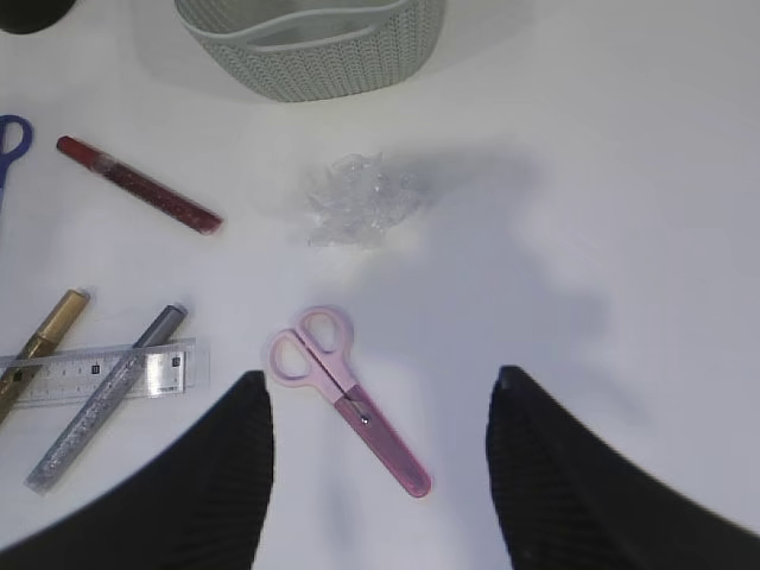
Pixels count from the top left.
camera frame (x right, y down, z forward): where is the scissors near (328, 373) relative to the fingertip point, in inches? (-1.2, 1.6, 8.8)
